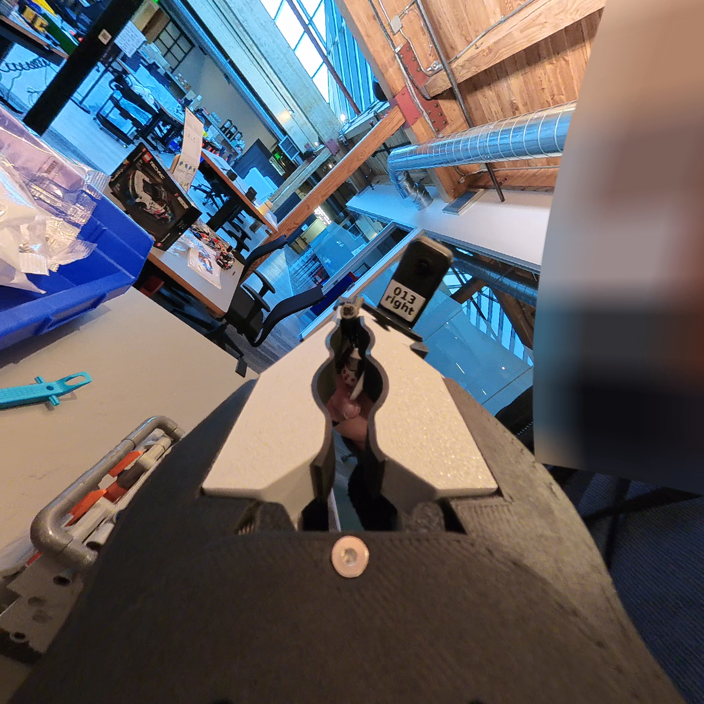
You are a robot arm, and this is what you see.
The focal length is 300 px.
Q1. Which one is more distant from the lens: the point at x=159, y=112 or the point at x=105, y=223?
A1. The point at x=159, y=112.

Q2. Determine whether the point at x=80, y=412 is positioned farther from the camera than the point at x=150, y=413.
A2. No.

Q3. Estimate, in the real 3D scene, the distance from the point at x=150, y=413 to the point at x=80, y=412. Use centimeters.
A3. Roughly 6.1 centimetres.

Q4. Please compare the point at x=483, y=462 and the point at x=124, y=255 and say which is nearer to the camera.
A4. The point at x=483, y=462.

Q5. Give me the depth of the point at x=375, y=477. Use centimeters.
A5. Roughly 7.5 centimetres.

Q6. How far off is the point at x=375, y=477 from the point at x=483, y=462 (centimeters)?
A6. Roughly 2.6 centimetres.

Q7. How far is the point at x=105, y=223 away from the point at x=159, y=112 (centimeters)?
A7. Roughly 549.8 centimetres.

